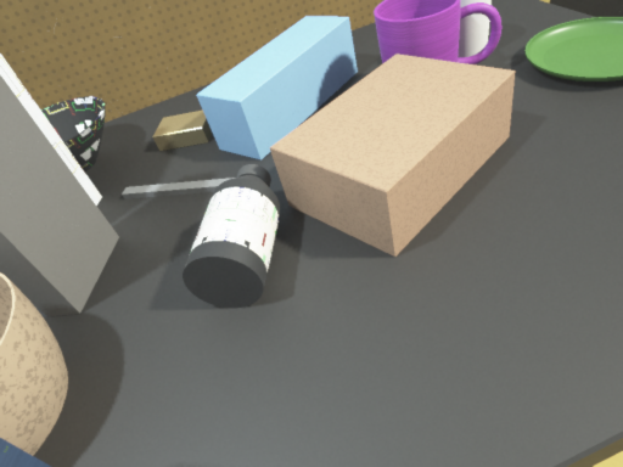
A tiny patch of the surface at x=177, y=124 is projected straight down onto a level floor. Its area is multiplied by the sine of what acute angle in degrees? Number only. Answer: 90
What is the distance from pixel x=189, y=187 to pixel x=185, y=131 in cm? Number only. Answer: 10
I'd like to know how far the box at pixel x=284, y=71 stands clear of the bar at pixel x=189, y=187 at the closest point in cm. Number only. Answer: 4
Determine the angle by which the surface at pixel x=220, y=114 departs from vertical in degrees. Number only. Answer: 0
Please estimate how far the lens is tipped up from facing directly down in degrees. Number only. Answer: 48
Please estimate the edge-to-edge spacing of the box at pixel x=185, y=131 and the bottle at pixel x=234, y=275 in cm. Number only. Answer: 14
